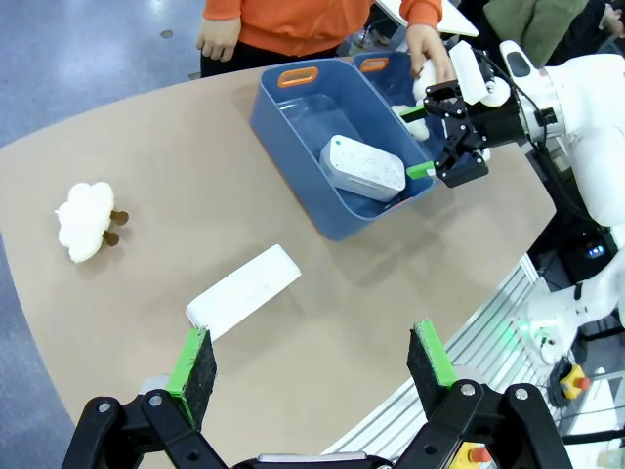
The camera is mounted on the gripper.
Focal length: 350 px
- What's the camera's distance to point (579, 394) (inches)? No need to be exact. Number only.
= 32
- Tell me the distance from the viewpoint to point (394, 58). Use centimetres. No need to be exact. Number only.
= 67
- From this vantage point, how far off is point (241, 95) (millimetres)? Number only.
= 573
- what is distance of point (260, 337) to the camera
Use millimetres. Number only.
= 440
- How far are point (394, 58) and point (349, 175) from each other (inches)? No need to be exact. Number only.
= 14
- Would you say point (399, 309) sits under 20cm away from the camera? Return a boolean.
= False
